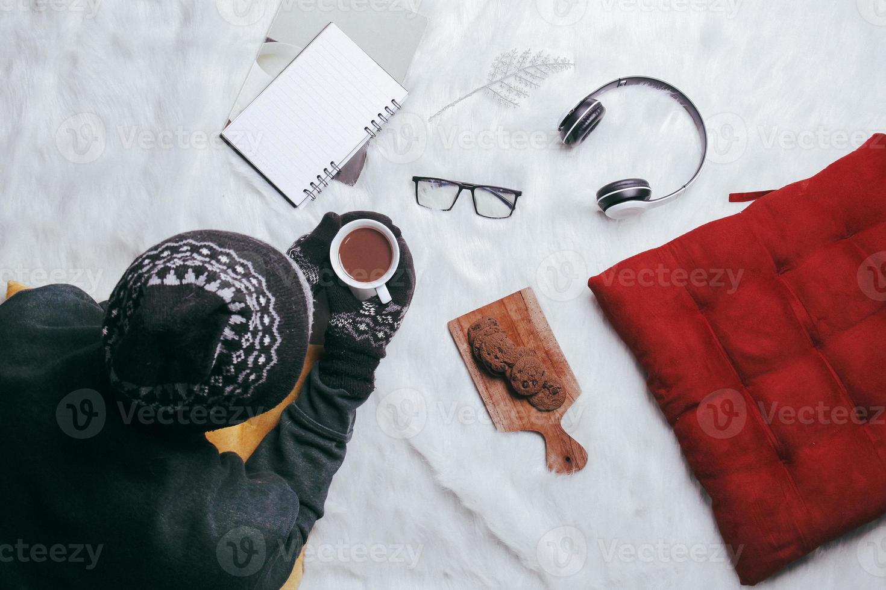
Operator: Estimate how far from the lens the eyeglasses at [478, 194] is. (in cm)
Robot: 88.7cm.
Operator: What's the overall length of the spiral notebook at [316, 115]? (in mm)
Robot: 219mm.
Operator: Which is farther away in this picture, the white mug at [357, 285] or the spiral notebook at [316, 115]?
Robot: The spiral notebook.
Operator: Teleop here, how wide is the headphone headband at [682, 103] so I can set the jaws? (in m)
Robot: 0.158m.
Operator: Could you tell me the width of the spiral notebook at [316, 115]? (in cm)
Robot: 15.0cm.
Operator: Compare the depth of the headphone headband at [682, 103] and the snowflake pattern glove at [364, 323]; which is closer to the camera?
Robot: The snowflake pattern glove.
